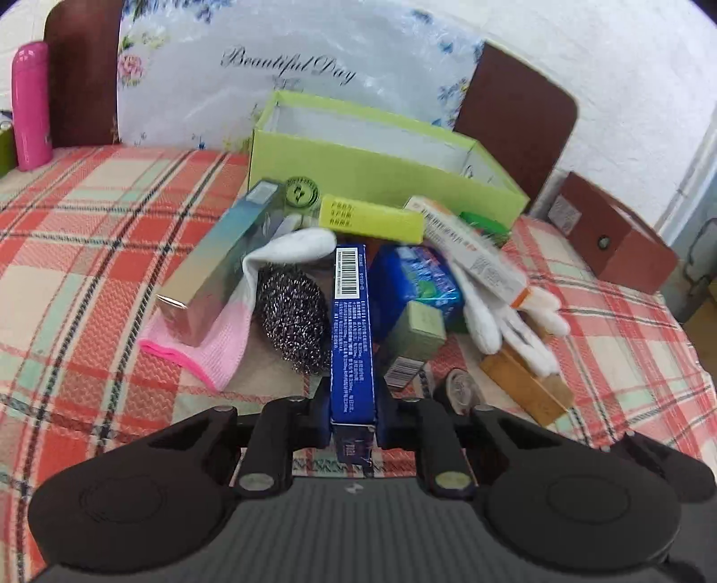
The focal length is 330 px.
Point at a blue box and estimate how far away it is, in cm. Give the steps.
Position in the image: (352, 359)
Edge pixels: (331, 334), (370, 334)
Size in pixels = 370 - 331 = 39 px
Actual size ≈ 1.6 cm
Depth = focal length × actual size / size in pixels = 330 × 1.6 / 39 = 13.5 cm
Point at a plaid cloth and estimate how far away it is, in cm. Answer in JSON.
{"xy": [95, 227], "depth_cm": 23.5}
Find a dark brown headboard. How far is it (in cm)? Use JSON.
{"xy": [521, 116], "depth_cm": 39.8}
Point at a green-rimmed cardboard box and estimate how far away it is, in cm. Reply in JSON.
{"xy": [314, 144], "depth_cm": 24.7}
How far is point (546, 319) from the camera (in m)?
0.254
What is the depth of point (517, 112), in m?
0.394
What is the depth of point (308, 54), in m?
0.324
